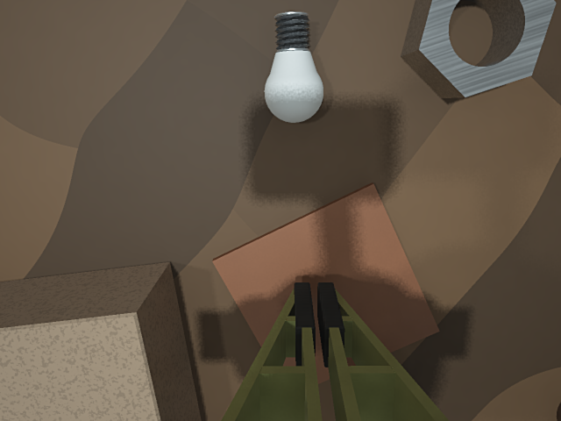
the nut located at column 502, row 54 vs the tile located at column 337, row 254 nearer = The nut.
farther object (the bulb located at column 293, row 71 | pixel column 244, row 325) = Pixel column 244, row 325.
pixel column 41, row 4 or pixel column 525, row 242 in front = Pixel column 41, row 4.
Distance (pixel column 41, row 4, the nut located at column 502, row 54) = 16.1 cm.
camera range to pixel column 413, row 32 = 14.4 cm.
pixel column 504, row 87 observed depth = 15.7 cm.
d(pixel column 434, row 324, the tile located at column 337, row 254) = 5.3 cm.
